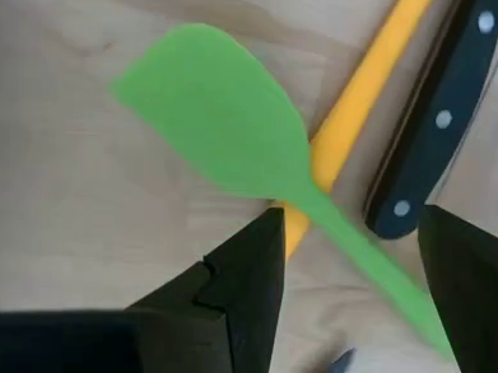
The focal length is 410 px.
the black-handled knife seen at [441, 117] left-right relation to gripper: right
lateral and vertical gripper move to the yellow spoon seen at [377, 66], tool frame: 1.3 centimetres to the right, 3.3 centimetres up
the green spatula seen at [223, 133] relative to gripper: 3.7 centimetres to the left, 1.6 centimetres up, 2.5 centimetres forward
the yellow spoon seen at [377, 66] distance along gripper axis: 4.7 centimetres
